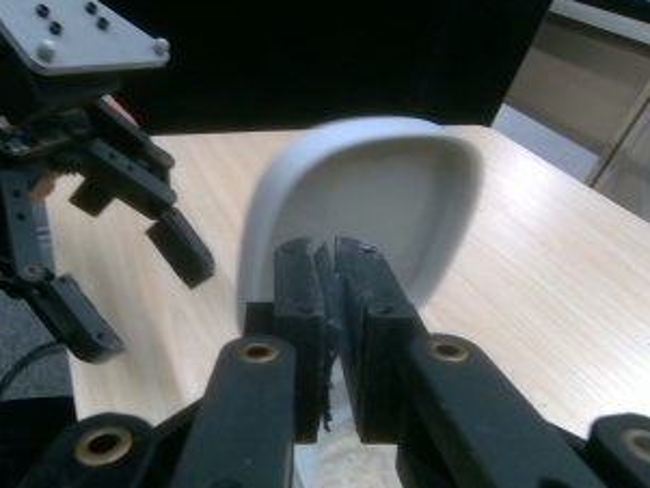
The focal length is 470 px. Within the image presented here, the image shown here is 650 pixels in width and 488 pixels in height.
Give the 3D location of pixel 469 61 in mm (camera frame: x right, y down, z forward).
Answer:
(344, -440, 1164)

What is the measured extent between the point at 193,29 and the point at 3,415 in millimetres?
693

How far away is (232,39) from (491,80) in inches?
27.84

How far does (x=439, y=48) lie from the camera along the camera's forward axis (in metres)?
1.094

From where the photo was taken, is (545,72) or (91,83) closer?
(91,83)

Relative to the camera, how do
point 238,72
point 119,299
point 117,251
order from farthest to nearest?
point 238,72, point 117,251, point 119,299

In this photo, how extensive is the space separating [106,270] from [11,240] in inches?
5.68

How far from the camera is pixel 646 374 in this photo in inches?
13.82

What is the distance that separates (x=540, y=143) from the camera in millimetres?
1746

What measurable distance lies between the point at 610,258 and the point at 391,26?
72.2 centimetres

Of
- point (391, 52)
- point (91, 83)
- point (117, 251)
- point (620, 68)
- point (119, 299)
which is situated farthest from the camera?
point (620, 68)

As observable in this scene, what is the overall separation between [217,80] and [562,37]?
1.273 m

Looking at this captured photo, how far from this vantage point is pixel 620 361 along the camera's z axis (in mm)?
356

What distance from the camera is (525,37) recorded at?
1.201m

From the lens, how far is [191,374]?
0.856 ft

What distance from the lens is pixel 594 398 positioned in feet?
1.053

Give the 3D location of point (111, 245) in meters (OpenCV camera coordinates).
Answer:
(-0.156, 0.001, 0.329)

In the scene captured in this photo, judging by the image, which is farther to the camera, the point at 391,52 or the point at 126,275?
the point at 391,52

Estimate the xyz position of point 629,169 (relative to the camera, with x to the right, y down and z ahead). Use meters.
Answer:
(0.935, -0.231, 1.541)

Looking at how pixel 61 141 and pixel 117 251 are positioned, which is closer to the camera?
pixel 61 141

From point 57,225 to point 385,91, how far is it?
2.959 ft

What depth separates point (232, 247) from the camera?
359 mm

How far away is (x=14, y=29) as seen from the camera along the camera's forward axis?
0.471 feet
